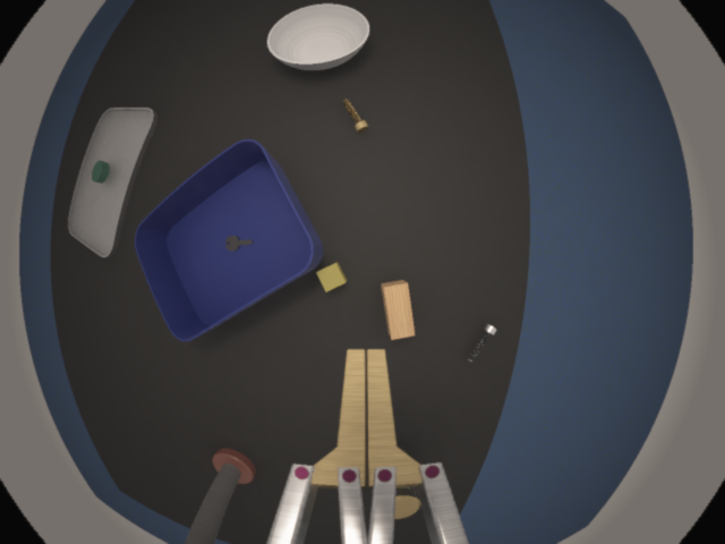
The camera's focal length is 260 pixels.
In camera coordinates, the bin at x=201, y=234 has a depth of 343 mm.
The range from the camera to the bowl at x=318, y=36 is 318 mm.
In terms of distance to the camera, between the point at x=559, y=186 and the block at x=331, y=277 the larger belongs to the point at x=559, y=186.
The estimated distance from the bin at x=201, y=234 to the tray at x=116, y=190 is 265 mm.
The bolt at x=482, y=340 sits 352 mm from the camera.
